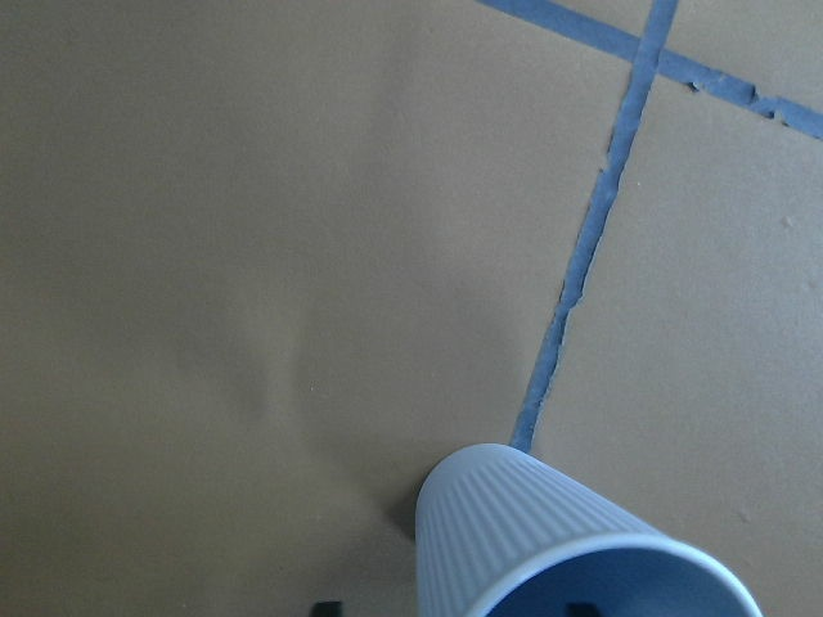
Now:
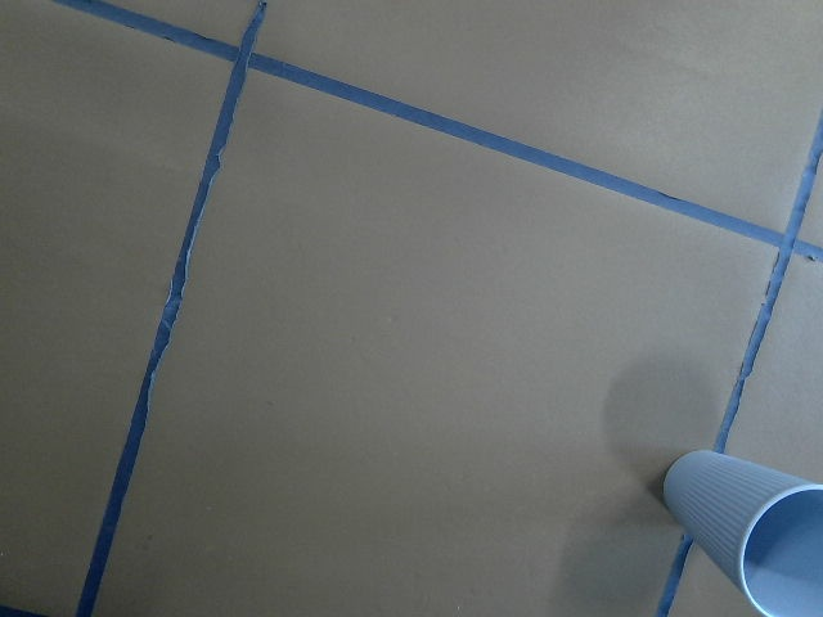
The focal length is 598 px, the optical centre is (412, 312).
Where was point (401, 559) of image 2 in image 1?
out of view
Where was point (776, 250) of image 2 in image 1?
[626, 67]
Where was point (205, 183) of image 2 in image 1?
out of view
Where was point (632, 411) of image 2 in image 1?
[349, 371]
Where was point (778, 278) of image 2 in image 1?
[630, 121]
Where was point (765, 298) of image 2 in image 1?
[607, 160]
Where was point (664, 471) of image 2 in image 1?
[420, 480]
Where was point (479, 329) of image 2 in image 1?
[20, 204]
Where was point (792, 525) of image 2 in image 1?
[628, 597]
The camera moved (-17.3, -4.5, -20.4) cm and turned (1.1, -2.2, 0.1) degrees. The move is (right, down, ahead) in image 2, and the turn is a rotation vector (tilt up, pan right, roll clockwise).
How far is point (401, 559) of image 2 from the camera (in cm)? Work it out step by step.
Same point in image 1: out of view, so can't triangulate
Estimated depth ≈ 42.1 cm
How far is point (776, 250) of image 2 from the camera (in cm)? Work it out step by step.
Same point in image 1: (626, 67)
Lens distortion: small
With the camera's turn undone = (626, 67) rotated by (-1.1, 2.2, -0.1) degrees = (650, 76)
Parallax in y = 76 − 250 = -174 px
Pixels from centre = 76 − 312 = -236 px
Depth = (focal length × move down − pixels from centre × move ahead) / parallax = (598 × (-4.5) − (-236) × (-20.4)) / (-174) = (-2691 − 4814.4) / (-174) = -7505.4 / (-174) = 43.1 cm
